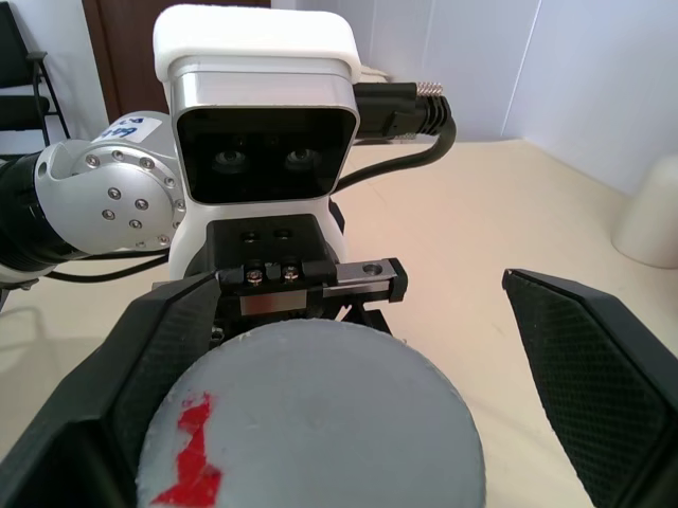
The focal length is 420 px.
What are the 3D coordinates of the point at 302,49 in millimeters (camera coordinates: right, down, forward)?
(-7, -51, 103)

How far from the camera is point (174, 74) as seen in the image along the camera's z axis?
9.5cm

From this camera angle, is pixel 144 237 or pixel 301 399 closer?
pixel 301 399

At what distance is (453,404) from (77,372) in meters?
0.060

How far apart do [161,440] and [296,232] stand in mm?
82

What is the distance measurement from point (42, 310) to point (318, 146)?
321 mm

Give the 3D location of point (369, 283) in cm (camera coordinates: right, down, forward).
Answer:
(1.2, 0.9, 12.8)

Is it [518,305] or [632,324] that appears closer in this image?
[632,324]

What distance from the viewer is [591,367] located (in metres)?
0.069

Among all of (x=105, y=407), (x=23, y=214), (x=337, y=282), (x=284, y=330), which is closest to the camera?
(x=105, y=407)

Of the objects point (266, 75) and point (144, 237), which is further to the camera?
point (144, 237)

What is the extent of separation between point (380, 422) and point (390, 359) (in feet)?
0.040

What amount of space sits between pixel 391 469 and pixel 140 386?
0.039m

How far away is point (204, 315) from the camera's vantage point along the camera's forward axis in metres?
0.088

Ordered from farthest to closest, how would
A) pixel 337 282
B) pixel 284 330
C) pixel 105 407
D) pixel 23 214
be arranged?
pixel 23 214
pixel 337 282
pixel 284 330
pixel 105 407

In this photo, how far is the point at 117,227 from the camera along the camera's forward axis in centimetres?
20.6

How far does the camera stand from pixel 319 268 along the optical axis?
0.123 m

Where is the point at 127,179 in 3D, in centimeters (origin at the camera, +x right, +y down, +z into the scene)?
(-9.5, -3.5, 19.4)

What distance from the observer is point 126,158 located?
19.5cm

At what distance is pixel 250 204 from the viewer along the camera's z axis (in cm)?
13.7

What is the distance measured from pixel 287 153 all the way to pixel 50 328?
29.9 cm

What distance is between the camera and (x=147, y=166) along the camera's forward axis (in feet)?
0.647

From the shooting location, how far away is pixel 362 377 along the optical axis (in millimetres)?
72
